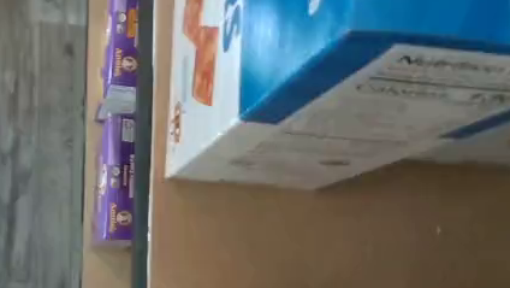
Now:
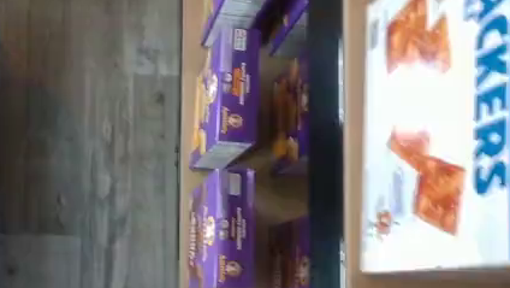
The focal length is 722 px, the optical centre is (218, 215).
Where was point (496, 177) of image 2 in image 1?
[234, 26]
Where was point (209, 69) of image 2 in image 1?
[107, 11]
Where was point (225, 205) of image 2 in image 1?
[117, 152]
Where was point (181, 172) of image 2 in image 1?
[86, 126]
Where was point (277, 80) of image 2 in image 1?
hidden
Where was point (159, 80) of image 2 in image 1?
[67, 29]
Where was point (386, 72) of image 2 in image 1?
out of view
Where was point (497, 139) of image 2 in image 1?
out of view
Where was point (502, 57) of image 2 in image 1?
out of view
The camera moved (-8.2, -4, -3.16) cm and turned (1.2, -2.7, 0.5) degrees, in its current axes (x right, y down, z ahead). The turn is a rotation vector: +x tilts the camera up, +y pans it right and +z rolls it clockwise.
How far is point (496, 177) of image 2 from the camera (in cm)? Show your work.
Match in image 1: (234, 26)
Lens distortion: small
Without the rotation = (234, 26) rotated by (-1.2, 2.7, -0.5) degrees = (266, 41)
Parallax in x = 266 - 496 = -230 px
Pixels from centre = 266 - 218 = 48 px
Depth = (focal length * move right - pixels from centre * move ahead) / parallax = (722 * (-8.2) - 48 * (-3.16)) / (-230) = (-5920.4 - (-151.68)) / (-230) = -5768.72 / (-230) = 25.1 cm
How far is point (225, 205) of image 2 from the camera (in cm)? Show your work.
Match in image 1: (117, 152)
Lens distortion: small
Without the rotation = (117, 152) rotated by (-1.2, 2.7, -0.5) degrees = (151, 168)
Parallax in x = 151 - 225 = -74 px
Pixels from centre = 151 - 218 = -67 px
Depth = (focal length * move right - pixels from centre * move ahead) / parallax = (722 * (-8.2) - (-67) * (-3.16)) / (-74) = (-5920.4 - 211.72) / (-74) = -6132.12 / (-74) = 82.9 cm
